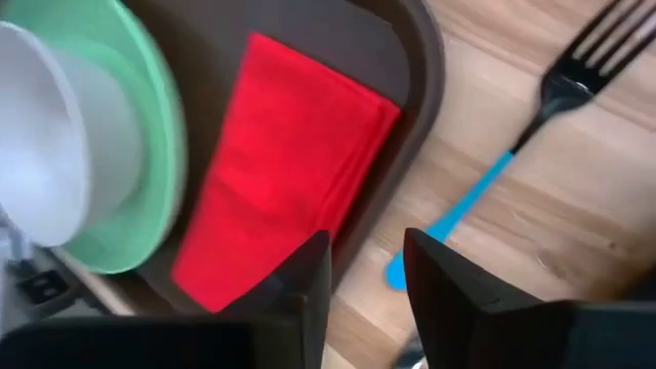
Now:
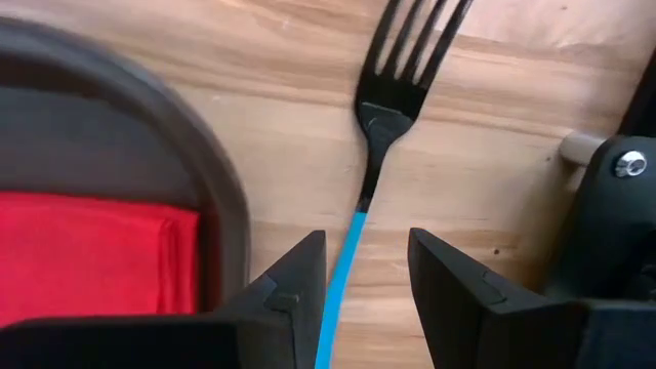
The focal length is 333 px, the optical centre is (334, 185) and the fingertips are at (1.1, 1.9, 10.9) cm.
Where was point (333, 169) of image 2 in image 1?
[503, 118]
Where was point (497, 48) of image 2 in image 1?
out of view
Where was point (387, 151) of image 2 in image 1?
[551, 120]
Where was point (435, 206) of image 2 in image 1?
[570, 178]
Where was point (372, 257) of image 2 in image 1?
[498, 198]
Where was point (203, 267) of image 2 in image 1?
[385, 149]
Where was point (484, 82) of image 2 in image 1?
out of view
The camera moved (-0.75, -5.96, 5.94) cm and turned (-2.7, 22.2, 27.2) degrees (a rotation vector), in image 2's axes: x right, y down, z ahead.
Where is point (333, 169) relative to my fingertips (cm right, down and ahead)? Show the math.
Match in image 1: (503, 118)
Lens distortion: small
With the camera's turn undone = (503, 118) rotated by (2.7, -22.2, -27.2) degrees = (319, 72)
Disparity in y = 72 - 169 = -97 px
Pixels from centre = 72 - 185 = -113 px
Depth = (focal length · move down - pixels from centre · move ahead) / disparity = (333 · (-5.96) - (-113) · 5.94) / (-97) = (-1984.68 - (-671.22)) / (-97) = -1313.46 / (-97) = 13.5 cm
Right of the camera = (x - centre x) · depth / focal length = (333 - 334) · 13.5 / 333 = 0.0 cm
Down from the camera = (y - centre y) · depth / focal length = (169 - 185) · 13.5 / 333 = -0.6 cm
Offset = (right, down, depth) - fingertips = (0.0, -0.6, 13.5) - (1.1, 1.9, 10.9) = (-1.1, -2.5, 2.6) cm
If I closed now, would that point be between the fingertips? no
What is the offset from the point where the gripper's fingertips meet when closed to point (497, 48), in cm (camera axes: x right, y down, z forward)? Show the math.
Match in image 1: out of view, so can't triangulate
Depth ≈ 12.1 cm
Right of the camera = (x - centre x) · depth / focal length = (497 - 334) · 12.1 / 333 = 5.9 cm
Down from the camera = (y - centre y) · depth / focal length = (48 - 185) · 12.1 / 333 = -5.0 cm
Offset = (right, down, depth) - fingertips = (5.9, -5.0, 12.1) - (1.1, 1.9, 10.9) = (4.8, -6.9, 1.2) cm
If I closed now, would that point be between the fingertips? no
